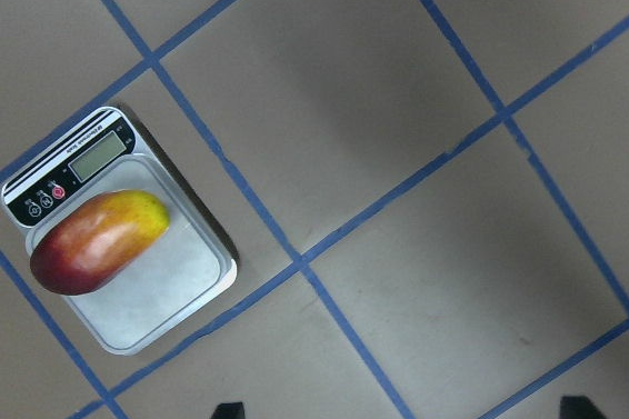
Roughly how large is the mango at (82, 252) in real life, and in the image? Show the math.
Real size ≈ 11.6 cm
Edge pixels: (43, 286), (151, 194)
Size in the image = √((151 - 43)² + (286 - 194)²) = 142 px
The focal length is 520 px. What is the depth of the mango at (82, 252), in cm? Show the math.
Depth = focal length · real size / size in the image = 520 · 11.6 / 142 = 42.5 cm
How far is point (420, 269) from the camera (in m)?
0.509
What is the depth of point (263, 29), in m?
0.486
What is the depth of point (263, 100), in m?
0.493
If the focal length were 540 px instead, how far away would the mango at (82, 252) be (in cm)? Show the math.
Depth = focal length · real size / size in the image = 540 · 11.6 / 142 = 44.1 cm
